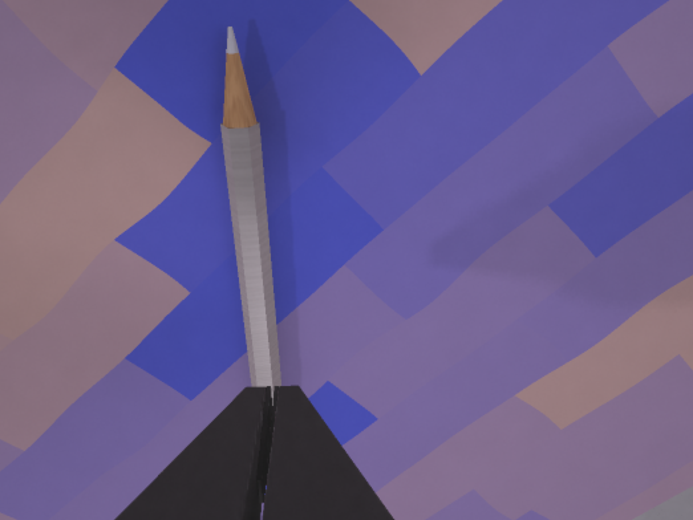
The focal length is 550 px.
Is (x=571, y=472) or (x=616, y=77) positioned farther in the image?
(x=571, y=472)

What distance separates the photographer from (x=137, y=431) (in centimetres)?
18.8

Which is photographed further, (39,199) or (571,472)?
(571,472)

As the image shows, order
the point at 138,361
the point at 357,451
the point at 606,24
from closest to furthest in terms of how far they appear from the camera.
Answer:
the point at 606,24
the point at 138,361
the point at 357,451

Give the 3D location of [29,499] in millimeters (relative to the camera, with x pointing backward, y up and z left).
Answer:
(-201, -86, 115)

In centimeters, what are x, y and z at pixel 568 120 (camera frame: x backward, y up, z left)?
(-14.2, 3.6, -5.8)

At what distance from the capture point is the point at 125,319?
0.164 meters

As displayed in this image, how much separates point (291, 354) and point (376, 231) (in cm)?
5.0

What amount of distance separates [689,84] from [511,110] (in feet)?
0.150

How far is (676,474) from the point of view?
8.58 inches

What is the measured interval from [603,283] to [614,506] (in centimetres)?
11.1

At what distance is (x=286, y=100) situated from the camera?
135 mm

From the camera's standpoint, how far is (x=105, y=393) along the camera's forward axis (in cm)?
17.8

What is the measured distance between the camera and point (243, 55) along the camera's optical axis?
129 mm

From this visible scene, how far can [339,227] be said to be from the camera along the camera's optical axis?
0.154 metres

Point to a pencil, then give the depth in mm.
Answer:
(250, 222), 141 mm

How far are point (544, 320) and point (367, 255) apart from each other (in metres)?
0.062

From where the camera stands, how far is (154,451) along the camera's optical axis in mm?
193
